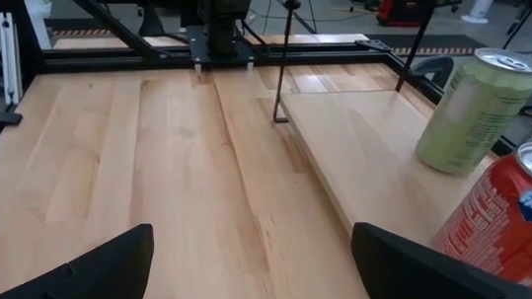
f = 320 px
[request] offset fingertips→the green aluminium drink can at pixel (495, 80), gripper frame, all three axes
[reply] Looks like 23.7 cm right, 3.9 cm up and 21.0 cm forward.
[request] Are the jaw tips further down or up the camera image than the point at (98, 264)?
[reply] In the camera image, the jaw tips appear further up.
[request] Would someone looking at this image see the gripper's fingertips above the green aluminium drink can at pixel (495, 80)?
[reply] No.
